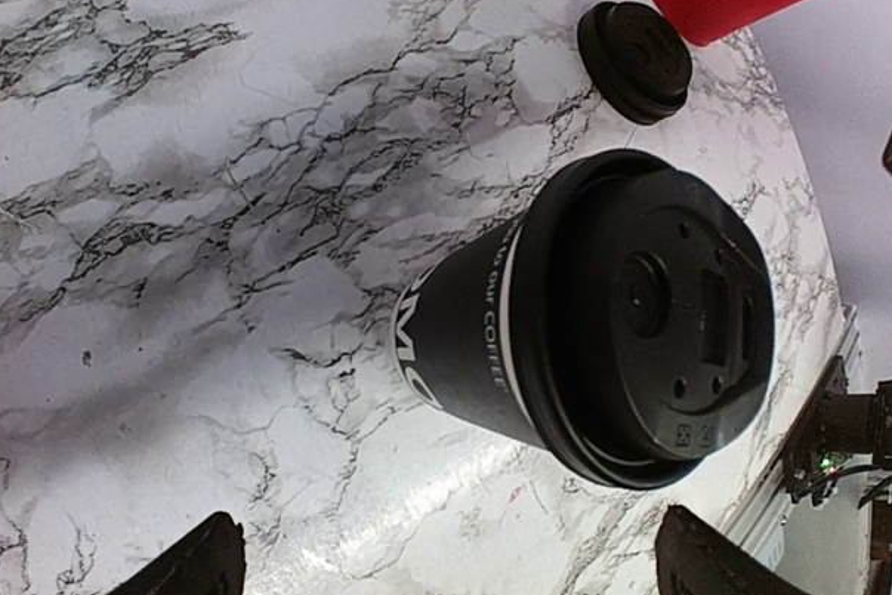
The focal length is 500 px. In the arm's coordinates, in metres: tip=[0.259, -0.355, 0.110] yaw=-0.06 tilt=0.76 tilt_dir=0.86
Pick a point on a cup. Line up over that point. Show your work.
Cup: pixel (598, 332)
Spot straight below the gripper: (317, 458)
Gap right in the image ≈ 0.023 m
Gap up in the image ≈ 0.043 m
Image right, in the arm's axes = (cos(yaw), sin(yaw)) = (cos(-0.06), sin(-0.06)) = (0.998, -0.060)
Image up, in the arm's axes = (-sin(yaw), cos(yaw)) = (0.060, 0.998)
Move = gap right * image right + gap up * image up = 0.023 * (0.998, -0.060) + 0.043 * (0.060, 0.998) = (0.026, 0.042) m
Target = tip + move = (0.259, -0.355) + (0.026, 0.042) = (0.285, -0.313) m
Distance to move = sqrt(0.026^2 + 0.042^2) = 0.049 m
Already lined up (within 0.02 m)? 0.049 >= 0.02, so no
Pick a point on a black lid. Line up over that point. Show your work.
Black lid: pixel (636, 59)
Spot straight below the gripper: (317, 458)
Gap right in the image ≈ 0.177 m
Gap up in the image ≈ 0.212 m
Image right, in the arm's axes = (cos(yaw), sin(yaw)) = (cos(-0.06), sin(-0.06)) = (0.998, -0.060)
Image up, in the arm's axes = (-sin(yaw), cos(yaw)) = (0.060, 0.998)
Move = gap right * image right + gap up * image up = 0.177 * (0.998, -0.060) + 0.212 * (0.060, 0.998) = (0.189, 0.201) m
Target = tip + move = (0.259, -0.355) + (0.189, 0.201) = (0.448, -0.154) m
Distance to move = sqrt(0.189^2 + 0.201^2) = 0.276 m
Already lined up (within 0.02 m)? 0.276 >= 0.02, so no
